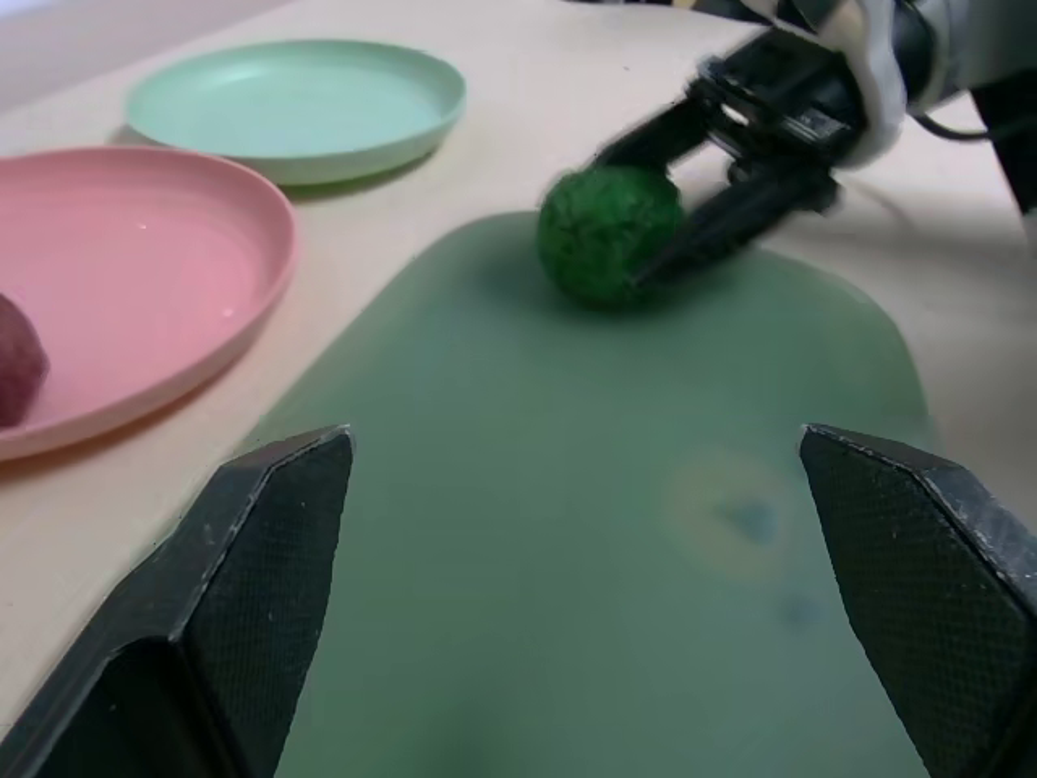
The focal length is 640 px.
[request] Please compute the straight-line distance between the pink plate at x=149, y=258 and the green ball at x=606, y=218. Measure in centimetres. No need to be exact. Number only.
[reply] 20
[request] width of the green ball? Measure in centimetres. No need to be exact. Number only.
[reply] 5
